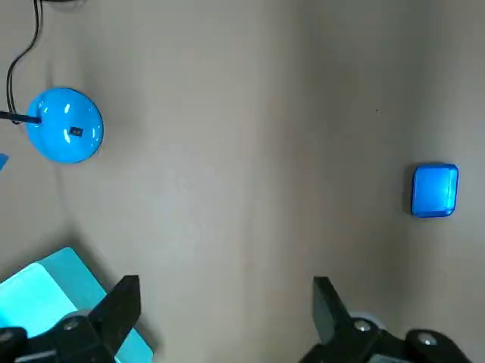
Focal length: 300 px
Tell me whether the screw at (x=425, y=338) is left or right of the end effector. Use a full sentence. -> In this image, the screw at (x=425, y=338) sits on the gripper's right.
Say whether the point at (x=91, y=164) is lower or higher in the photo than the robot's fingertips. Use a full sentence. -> The point at (x=91, y=164) is higher in the photo.
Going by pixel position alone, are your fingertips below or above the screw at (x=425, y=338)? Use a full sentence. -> The fingertips appear above the screw at (x=425, y=338) in the frame.
